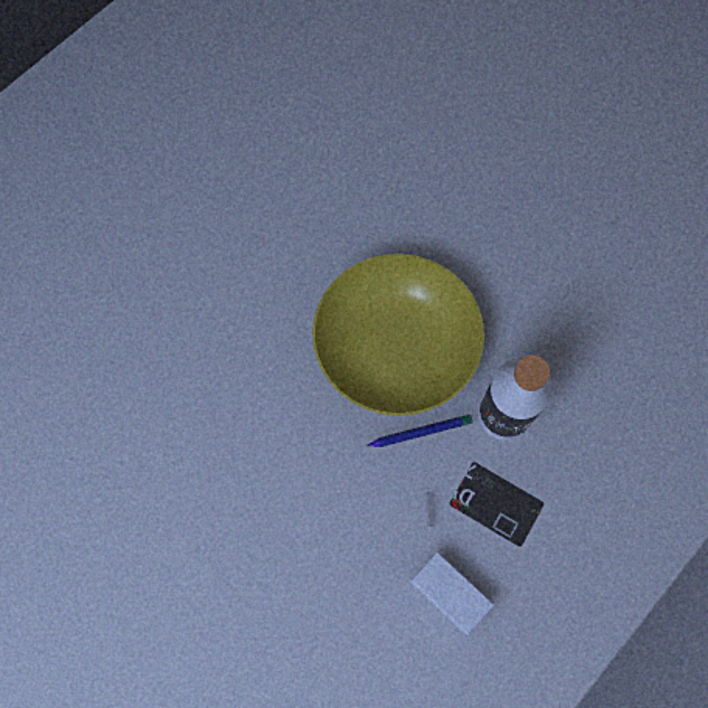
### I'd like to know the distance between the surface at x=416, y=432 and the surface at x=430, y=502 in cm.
7.5 cm

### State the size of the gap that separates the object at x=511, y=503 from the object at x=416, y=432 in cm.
4.0 cm

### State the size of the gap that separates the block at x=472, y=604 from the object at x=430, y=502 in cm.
2.7 cm

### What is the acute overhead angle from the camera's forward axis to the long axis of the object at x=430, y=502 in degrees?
0°

